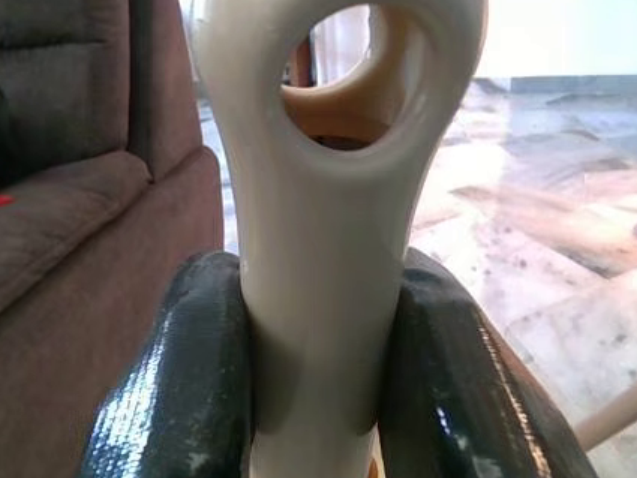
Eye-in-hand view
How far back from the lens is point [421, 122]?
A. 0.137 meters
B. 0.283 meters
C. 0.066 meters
C.

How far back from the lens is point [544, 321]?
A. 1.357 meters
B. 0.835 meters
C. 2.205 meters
A.

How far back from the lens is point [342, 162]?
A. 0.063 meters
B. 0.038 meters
A.

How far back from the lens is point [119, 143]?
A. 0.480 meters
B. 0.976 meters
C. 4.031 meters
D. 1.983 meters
B.

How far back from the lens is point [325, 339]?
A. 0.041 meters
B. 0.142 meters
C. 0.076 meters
C.

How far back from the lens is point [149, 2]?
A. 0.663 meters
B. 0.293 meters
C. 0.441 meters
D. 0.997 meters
D.

